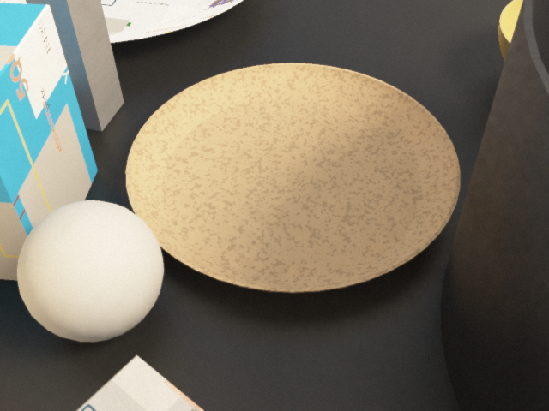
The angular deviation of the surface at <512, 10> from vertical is 11 degrees.
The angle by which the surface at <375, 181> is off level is 0 degrees.
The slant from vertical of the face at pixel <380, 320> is 90 degrees.
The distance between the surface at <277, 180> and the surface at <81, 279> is 13cm.
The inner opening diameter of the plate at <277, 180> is 16cm.
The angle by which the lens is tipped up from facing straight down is 43 degrees.
